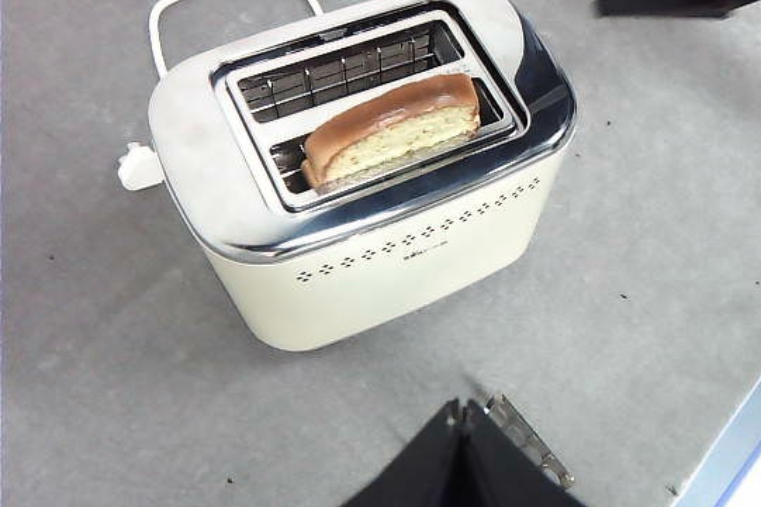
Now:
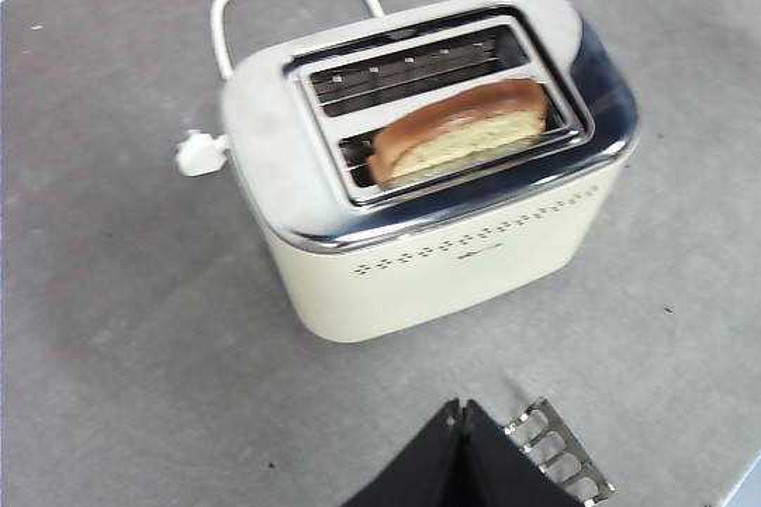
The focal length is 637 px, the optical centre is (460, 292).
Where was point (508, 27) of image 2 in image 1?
[441, 22]
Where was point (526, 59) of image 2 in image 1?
[461, 54]
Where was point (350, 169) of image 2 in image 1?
[284, 176]
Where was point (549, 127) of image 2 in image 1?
[484, 121]
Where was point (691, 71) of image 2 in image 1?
[636, 56]
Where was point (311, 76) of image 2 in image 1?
[240, 83]
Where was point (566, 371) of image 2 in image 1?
[525, 364]
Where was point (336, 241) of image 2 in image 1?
[274, 249]
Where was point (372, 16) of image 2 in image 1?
[311, 16]
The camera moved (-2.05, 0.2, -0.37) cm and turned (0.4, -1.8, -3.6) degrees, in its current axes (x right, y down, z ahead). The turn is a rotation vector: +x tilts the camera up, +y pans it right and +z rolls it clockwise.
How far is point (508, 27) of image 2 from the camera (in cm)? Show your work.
In image 1: (441, 22)
Lens distortion: small
With the camera's turn undone = (441, 22) rotated by (-0.4, 1.8, 3.6) degrees = (478, 27)
Parallax in x = 478 - 508 = -30 px
Pixels from centre = 478 - 460 = 18 px
Depth = (focal length * move right - pixels from centre * move ahead) / parallax = (637 * (-2.05) - 18 * (-0.37)) / (-30) = (-1305.85 - (-6.66)) / (-30) = -1299.19 / (-30) = 43.3 cm
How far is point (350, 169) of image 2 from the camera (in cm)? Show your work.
In image 1: (284, 176)
Lens distortion: small
With the camera's turn undone = (284, 176) rotated by (-0.4, 1.8, 3.6) degrees = (313, 171)
Parallax in x = 313 - 350 = -37 px
Pixels from centre = 313 - 460 = -147 px
Depth = (focal length * move right - pixels from centre * move ahead) / parallax = (637 * (-2.05) - (-147) * (-0.37)) / (-37) = (-1305.85 - 54.39) / (-37) = -1360.24 / (-37) = 36.8 cm
